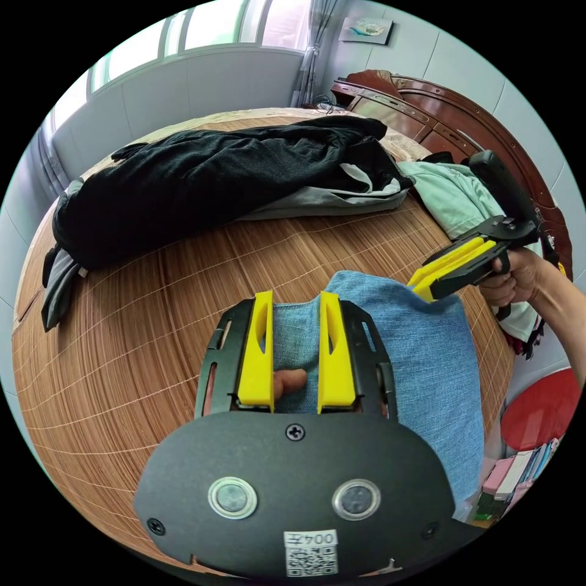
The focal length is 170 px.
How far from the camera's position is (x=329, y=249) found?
29.6 centimetres

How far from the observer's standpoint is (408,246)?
13.45 inches

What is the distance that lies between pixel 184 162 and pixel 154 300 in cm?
21.4

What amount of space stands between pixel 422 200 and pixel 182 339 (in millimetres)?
713

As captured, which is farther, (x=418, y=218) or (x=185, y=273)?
(x=418, y=218)

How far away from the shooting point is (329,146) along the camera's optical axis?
324 mm

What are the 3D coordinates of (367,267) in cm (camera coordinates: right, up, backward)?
(13.2, 5.7, -29.7)

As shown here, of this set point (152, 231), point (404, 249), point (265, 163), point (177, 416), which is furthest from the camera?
point (404, 249)

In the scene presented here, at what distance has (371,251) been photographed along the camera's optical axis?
313 mm

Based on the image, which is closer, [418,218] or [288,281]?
[288,281]

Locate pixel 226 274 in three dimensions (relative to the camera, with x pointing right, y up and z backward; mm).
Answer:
(-103, 35, -246)

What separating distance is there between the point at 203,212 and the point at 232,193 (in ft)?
0.174

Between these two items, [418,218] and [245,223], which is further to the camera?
[418,218]

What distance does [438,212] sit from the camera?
1.276 ft

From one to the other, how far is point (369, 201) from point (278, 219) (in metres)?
0.194

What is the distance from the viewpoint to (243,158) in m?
0.232

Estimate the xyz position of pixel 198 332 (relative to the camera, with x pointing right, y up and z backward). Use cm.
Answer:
(-12.9, -4.5, -20.6)

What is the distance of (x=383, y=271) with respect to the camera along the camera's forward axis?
0.299 meters

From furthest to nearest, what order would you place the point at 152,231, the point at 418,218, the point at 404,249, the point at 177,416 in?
the point at 418,218
the point at 404,249
the point at 152,231
the point at 177,416

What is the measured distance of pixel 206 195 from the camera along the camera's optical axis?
20.9 centimetres

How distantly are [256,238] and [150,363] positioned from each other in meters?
0.254

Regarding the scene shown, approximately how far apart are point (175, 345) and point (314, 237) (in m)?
0.281

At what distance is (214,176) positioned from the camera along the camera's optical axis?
20.1 centimetres
